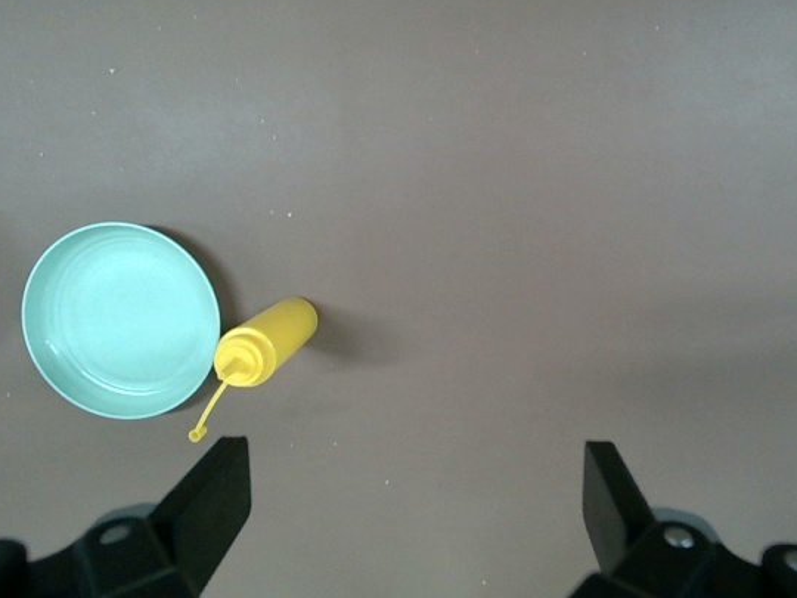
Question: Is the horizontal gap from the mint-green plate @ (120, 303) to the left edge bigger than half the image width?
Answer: no

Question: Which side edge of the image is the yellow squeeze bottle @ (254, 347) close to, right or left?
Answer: left

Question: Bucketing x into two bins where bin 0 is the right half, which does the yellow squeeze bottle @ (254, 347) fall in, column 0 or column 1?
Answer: column 1

